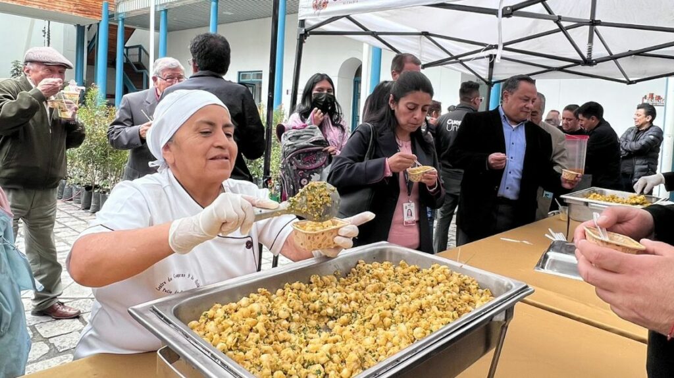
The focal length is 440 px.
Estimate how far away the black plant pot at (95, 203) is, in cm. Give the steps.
Edges: (97, 191), (93, 213)
Real span: about 35.6 cm
Span in the image = sqrt((97 - 93)^2 + (213 - 191)^2) = 22 px
Depth = focal length * real span / span in the image = 440 * 35.6 / 22 = 712.0 cm
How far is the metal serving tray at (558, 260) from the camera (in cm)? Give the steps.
Edges: (534, 268), (577, 268)
Real span: about 23.9 cm
Span in the image = 577 - 534 = 43 px
Depth = focal length * real span / span in the image = 440 * 23.9 / 43 = 244.6 cm
